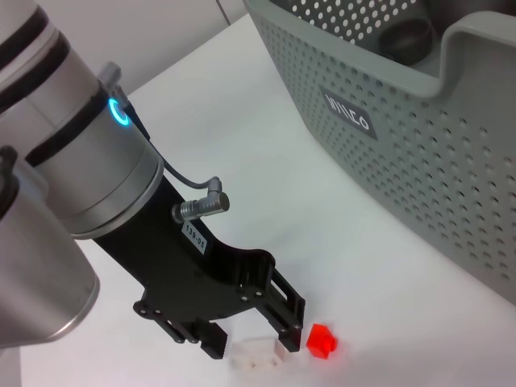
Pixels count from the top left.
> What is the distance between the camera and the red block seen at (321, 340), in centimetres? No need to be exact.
30 centimetres, roughly.
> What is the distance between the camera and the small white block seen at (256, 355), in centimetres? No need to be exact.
32 centimetres, roughly.
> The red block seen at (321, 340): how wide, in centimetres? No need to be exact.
Something like 2 centimetres.
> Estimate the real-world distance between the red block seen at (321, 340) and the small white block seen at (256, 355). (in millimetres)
45 millimetres
